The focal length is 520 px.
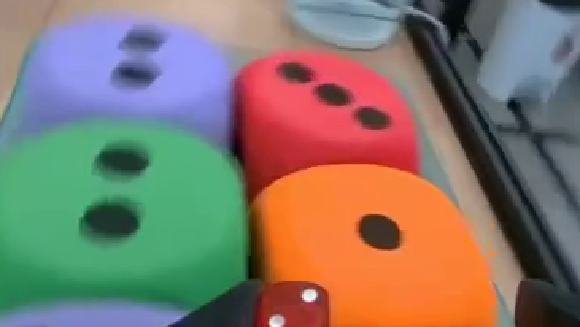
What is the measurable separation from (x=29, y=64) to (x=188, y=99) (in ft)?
0.207

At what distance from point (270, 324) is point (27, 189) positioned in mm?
99

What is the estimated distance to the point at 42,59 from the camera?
21.3cm

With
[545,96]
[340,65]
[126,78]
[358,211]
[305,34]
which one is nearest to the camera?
[358,211]

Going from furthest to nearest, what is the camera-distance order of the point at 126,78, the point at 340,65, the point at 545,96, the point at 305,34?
the point at 545,96 > the point at 305,34 > the point at 340,65 > the point at 126,78

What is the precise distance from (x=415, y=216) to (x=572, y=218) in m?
1.710

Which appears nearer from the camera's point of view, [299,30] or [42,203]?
[42,203]

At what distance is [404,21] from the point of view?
0.489 m

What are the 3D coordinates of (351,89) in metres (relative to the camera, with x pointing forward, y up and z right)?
(0.240, 0.033, 0.029)

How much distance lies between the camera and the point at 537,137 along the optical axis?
1967 mm

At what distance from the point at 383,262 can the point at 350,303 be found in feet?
0.068

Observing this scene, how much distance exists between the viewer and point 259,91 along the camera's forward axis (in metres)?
0.225

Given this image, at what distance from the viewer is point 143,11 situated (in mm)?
425

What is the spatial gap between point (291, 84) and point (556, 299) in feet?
0.539

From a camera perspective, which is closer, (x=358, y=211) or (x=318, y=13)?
(x=358, y=211)

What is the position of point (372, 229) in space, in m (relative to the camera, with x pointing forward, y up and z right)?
(0.172, -0.022, 0.028)

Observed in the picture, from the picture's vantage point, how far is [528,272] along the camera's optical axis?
278mm

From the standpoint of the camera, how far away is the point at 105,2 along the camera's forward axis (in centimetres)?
42.5

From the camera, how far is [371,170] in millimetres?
197

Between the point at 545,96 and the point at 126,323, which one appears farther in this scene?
the point at 545,96

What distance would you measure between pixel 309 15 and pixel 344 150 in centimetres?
27.3

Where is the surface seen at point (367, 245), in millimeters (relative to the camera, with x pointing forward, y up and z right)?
(167, -27, 26)

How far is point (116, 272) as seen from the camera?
14.0 centimetres
